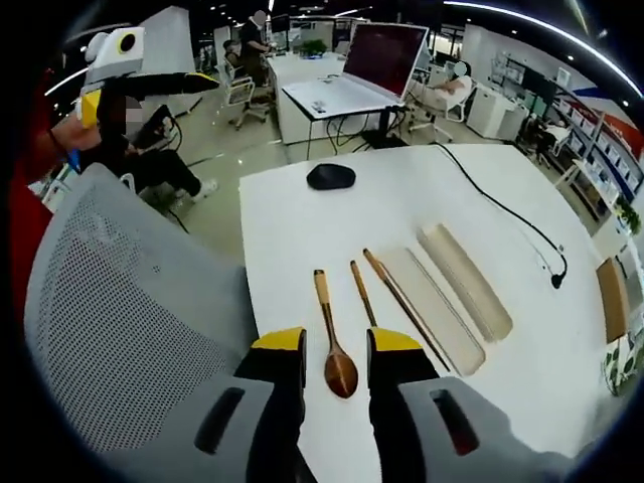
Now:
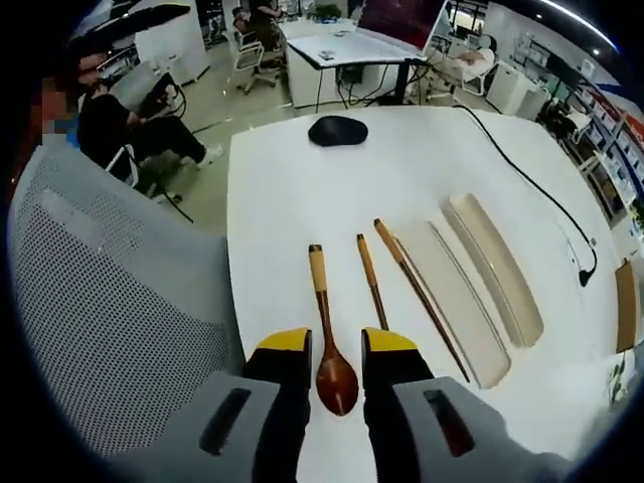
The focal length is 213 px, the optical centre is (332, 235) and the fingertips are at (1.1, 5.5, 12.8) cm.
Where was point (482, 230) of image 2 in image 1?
[452, 252]
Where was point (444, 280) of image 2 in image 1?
[421, 293]
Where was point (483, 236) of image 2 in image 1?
[453, 257]
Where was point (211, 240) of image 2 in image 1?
[230, 269]
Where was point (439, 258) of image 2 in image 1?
[416, 276]
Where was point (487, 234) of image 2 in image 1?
[456, 255]
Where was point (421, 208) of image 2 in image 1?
[400, 237]
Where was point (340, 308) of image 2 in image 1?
[340, 316]
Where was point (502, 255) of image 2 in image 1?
[470, 270]
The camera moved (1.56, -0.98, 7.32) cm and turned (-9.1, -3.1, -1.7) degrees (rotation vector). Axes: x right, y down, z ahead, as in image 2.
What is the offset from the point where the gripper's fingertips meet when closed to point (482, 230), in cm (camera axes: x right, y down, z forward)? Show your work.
Same point in image 1: (452, 252)
Lens distortion: too large to triangulate
Depth ≈ 24.1 cm
Right of the camera ≈ 20.6 cm
Down from the camera ≈ -0.6 cm
Offset = (right, down, depth) - fingertips = (20.6, -0.6, 24.1) - (1.1, 5.5, 12.8) = (19.5, -6.1, 11.3) cm
Is that point where the fingertips would close? no
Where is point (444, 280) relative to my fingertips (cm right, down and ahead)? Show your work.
Same point in image 1: (421, 293)
Lens distortion: noticeable, but triangulation still works here
Corrected for the turn = (421, 293) rotated by (9.1, 3.1, 1.7) degrees = (431, 262)
Shift in y = 262 - 280 = -18 px
Pixels from centre = 262 - 235 = 27 px
Depth = (focal length · move down - pixels from centre · move ahead) / shift = (213 · (-0.98) - 27 · 7.32) / (-18) = (-208.74 - 197.64) / (-18) = -406.38 / (-18) = 22.6 cm
Right of the camera ≈ 13.3 cm
Down from the camera ≈ 5.4 cm
Offset = (right, down, depth) - fingertips = (13.3, 5.4, 22.6) - (1.1, 5.5, 12.8) = (12.2, -0.1, 9.8) cm
Is that point where the fingertips would close? no
